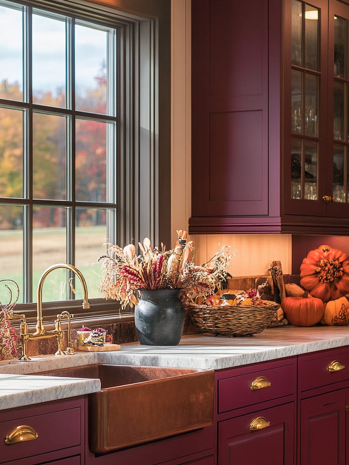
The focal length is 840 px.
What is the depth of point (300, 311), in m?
4.387
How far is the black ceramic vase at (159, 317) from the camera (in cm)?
347.1
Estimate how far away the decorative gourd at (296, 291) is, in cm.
459.4
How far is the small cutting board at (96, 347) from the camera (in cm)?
332.8
